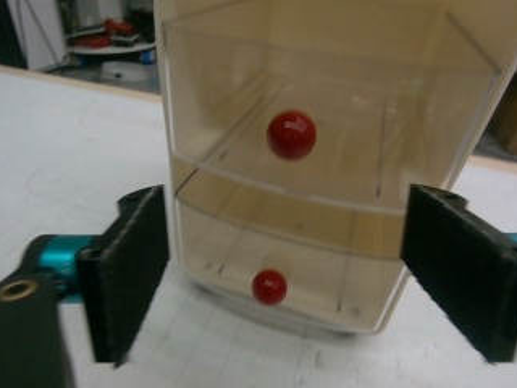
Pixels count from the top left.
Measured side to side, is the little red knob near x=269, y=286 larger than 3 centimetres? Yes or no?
No
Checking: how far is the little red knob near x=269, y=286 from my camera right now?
16.6 centimetres
